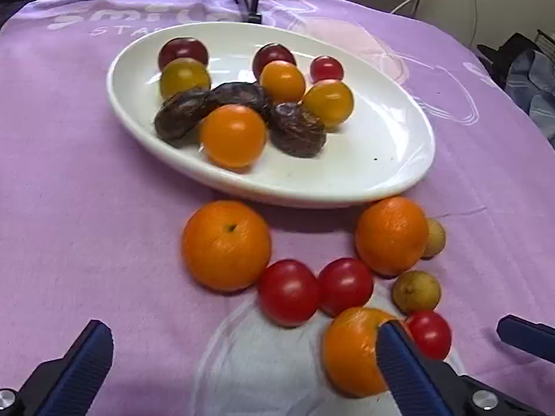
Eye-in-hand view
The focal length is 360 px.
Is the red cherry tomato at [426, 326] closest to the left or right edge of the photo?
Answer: right
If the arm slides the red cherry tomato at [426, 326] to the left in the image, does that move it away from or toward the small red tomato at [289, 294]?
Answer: toward
